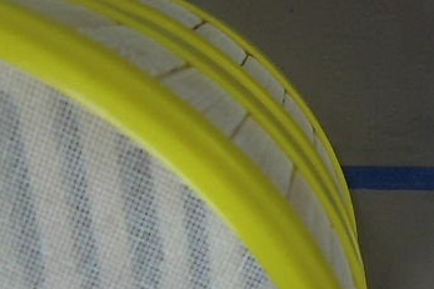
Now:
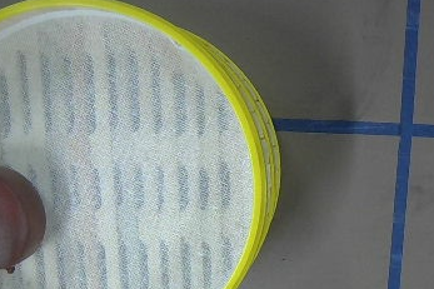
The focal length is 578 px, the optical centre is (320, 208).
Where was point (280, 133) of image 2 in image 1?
[358, 193]
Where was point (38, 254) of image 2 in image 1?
out of view
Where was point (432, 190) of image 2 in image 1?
out of view
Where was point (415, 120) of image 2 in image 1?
out of view
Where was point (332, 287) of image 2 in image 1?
out of view
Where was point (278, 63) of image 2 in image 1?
[355, 59]
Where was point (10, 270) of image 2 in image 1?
out of view
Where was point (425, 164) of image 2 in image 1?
out of view
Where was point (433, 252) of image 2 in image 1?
out of view
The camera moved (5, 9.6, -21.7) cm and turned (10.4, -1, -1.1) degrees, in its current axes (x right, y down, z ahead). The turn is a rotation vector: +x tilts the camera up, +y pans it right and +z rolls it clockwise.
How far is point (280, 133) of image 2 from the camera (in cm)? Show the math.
Same point in image 1: (358, 193)
Lens distortion: small
Without the rotation = (358, 193) rotated by (-10.4, 1, 1.1) degrees = (368, 300)
Parallax in y = 300 - 133 = 167 px
Pixels from centre = 300 - 208 = 92 px
Depth = (focal length · move down - pixels from centre · move ahead) / parallax = (578 · 9.6 - 92 · (-21.7)) / 167 = (5548.8 - (-1996.4)) / 167 = 7545.2 / 167 = 45.2 cm
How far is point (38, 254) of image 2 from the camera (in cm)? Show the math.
Same point in image 1: out of view, so can't triangulate
Depth ≈ 38.0 cm
